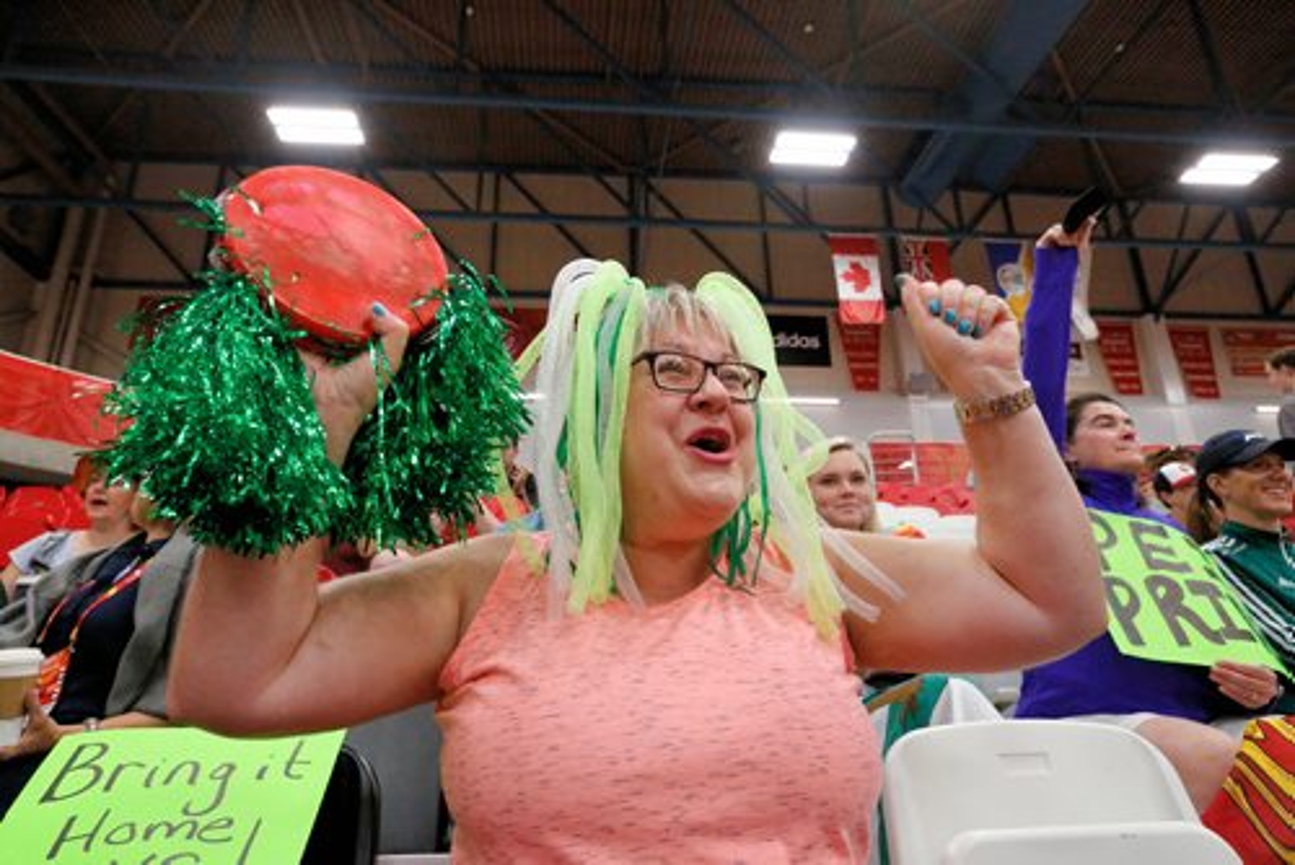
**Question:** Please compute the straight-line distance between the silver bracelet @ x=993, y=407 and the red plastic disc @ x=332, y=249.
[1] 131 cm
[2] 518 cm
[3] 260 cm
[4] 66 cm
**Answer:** [4]

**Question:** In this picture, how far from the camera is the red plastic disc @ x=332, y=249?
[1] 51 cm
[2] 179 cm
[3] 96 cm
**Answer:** [3]

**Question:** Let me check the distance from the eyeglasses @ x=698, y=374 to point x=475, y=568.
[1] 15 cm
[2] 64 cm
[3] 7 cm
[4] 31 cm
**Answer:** [4]

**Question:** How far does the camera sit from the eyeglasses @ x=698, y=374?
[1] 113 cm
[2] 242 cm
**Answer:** [1]

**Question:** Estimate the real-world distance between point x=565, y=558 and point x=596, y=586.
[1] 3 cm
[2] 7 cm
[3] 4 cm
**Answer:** [3]

